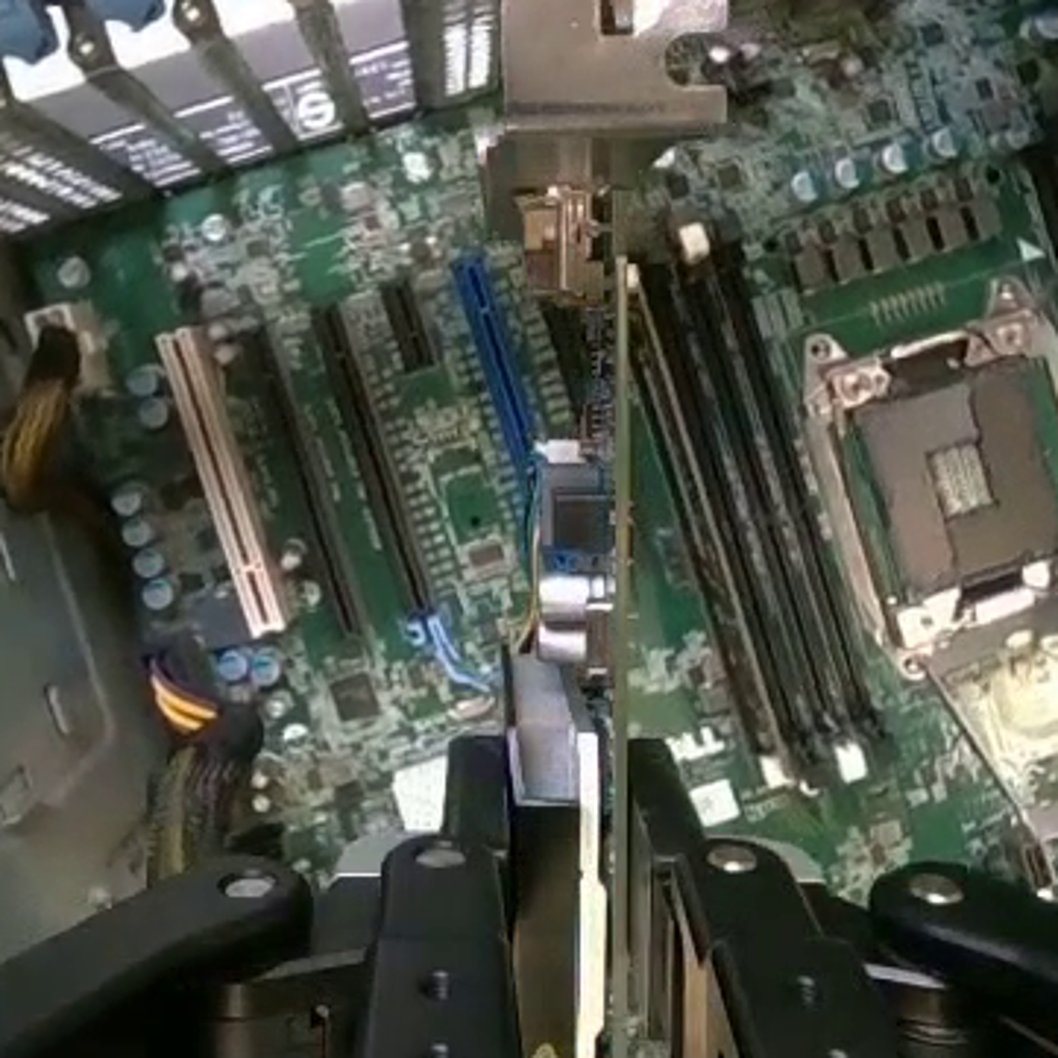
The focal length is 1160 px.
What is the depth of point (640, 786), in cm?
12.9
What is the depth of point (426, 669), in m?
0.325
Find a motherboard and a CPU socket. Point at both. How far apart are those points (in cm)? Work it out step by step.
Motherboard: at (980, 602), depth ≈ 32.1 cm
CPU socket: at (948, 441), depth ≈ 32.2 cm
Difference in the image plane ≈ 4.6 cm
Depth difference = 32.2 − 32.1 = 0.1 cm
Distance = √(difference in the image plane² + depth difference²) = √(4.6² + 0.1²) = 4.6 cm
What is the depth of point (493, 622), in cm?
32.5
